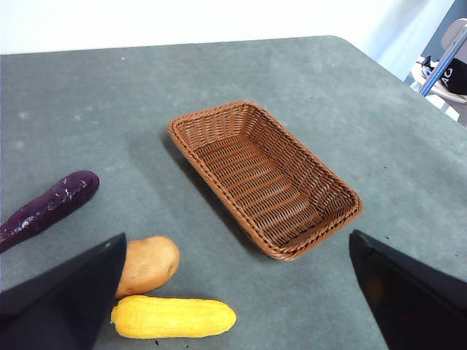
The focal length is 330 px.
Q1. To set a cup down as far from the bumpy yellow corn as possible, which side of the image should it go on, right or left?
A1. right

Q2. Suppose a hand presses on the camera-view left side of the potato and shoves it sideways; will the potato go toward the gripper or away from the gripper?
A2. toward the gripper

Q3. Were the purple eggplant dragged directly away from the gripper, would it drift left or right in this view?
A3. left

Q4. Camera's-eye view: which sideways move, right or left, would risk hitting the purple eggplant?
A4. left

